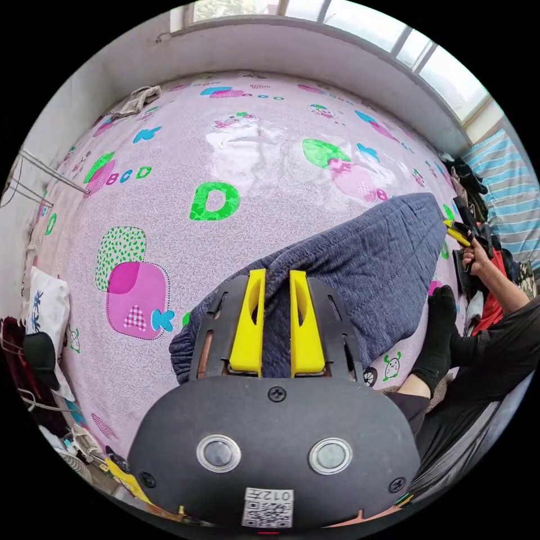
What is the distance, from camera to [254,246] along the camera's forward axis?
9.80 inches

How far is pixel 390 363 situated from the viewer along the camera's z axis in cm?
24.6

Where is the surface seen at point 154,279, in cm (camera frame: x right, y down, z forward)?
(-19.4, 0.8, 21.8)

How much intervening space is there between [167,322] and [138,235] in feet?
0.56

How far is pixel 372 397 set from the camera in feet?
0.14

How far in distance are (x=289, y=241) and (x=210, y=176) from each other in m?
0.21

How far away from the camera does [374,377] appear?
0.24m

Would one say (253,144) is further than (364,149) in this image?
No

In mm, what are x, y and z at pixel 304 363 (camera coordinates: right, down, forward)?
(14, 39, 63)

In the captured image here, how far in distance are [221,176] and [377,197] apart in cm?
36.7

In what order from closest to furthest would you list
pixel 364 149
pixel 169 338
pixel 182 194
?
pixel 169 338 < pixel 182 194 < pixel 364 149

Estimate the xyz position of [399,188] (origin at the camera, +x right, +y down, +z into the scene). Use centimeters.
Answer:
(38.7, -26.3, 34.8)

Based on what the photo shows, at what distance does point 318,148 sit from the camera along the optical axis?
0.32 metres

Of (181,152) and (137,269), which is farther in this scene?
(181,152)

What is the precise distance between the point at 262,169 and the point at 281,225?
13.8 centimetres

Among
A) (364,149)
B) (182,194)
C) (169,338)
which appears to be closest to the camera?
(169,338)

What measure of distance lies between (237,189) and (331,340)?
0.944ft

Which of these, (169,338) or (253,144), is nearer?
(169,338)

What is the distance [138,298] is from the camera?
8.20 inches

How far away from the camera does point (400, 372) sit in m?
0.24

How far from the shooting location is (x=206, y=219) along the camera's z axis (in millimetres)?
249

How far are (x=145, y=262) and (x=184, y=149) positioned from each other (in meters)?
0.28

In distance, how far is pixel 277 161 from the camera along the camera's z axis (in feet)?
0.96
